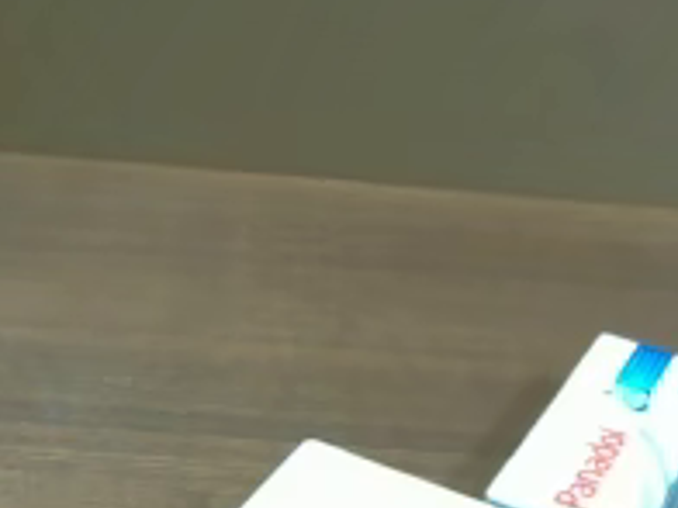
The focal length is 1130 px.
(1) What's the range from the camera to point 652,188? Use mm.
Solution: ~610 mm
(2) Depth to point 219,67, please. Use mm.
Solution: ~604 mm
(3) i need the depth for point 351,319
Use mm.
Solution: ~495 mm
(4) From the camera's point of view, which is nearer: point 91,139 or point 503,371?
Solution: Point 503,371
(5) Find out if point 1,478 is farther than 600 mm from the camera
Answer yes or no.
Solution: No
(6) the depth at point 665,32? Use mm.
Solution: ~572 mm
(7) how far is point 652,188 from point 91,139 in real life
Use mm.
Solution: ~307 mm
